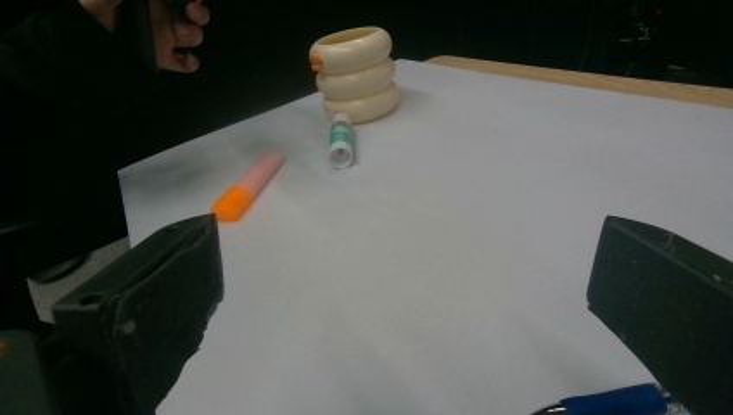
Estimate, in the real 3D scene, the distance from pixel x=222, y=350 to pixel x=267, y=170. Approximately 21.3 centimetres.
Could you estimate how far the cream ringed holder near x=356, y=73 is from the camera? The cream ringed holder near x=356, y=73 sits about 44.3 centimetres away.
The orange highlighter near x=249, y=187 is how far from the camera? It's roughly 37.1 centimetres from the lens.
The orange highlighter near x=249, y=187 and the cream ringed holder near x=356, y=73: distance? My estimate is 18.8 centimetres.
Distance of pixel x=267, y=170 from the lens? Its depth is about 40.0 centimetres.
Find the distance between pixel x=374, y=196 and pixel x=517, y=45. Around 142.3 centimetres, point to point.
